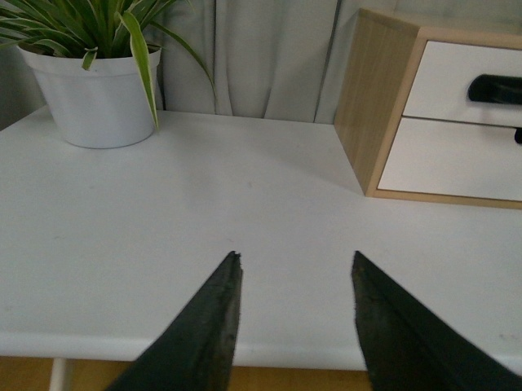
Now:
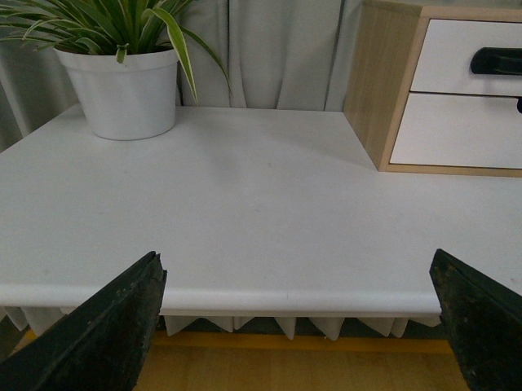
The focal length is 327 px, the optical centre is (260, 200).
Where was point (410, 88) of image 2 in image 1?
[403, 112]
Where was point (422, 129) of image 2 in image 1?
[414, 156]
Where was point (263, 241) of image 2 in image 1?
hidden
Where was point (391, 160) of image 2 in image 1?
[380, 186]
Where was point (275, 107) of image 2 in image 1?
[262, 116]
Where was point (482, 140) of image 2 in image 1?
[476, 170]
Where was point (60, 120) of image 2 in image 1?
[29, 122]
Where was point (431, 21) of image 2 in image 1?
[429, 43]
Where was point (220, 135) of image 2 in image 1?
[201, 146]
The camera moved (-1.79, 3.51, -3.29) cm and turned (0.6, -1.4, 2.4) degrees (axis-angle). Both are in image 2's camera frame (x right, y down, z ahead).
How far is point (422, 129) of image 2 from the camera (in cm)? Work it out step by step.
In image 1: (414, 156)
Lens distortion: small
Corrected for the turn = (414, 156) rotated by (-0.6, 1.4, -2.4) degrees = (422, 152)
Shift in y = 152 - 129 = 23 px
Pixels from centre = 152 - 200 = -48 px
Depth = (focal length × move down - pixels from centre × move ahead) / shift = (327 × 3.51 - (-48) × (-3.29)) / 23 = (1147.77 - 157.92) / 23 = 989.85 / 23 = 43.0 cm
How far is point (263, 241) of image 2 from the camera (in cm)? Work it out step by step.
In image 1: hidden, so can't triangulate
Depth ≈ 33.4 cm
